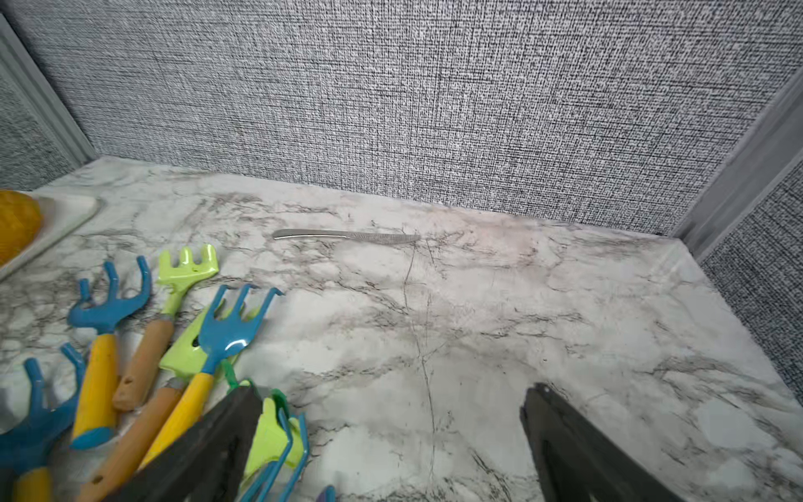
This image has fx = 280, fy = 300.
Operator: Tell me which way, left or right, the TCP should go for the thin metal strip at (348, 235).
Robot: Left.
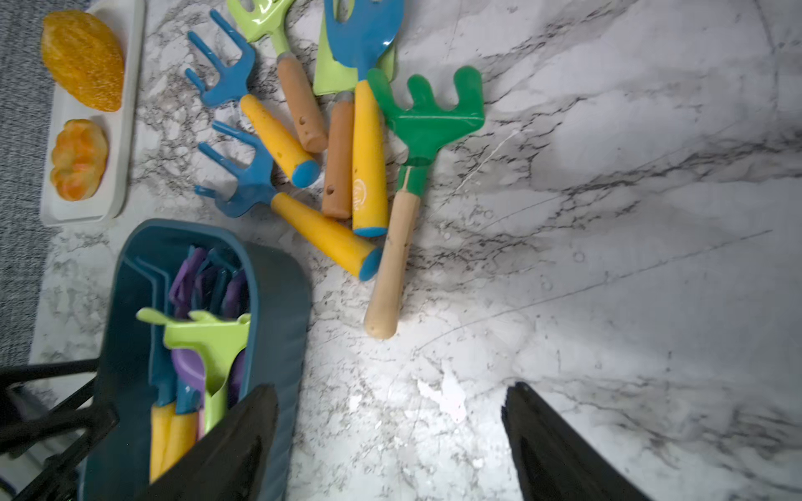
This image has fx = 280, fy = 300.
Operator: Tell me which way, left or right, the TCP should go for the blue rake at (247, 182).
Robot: Left.
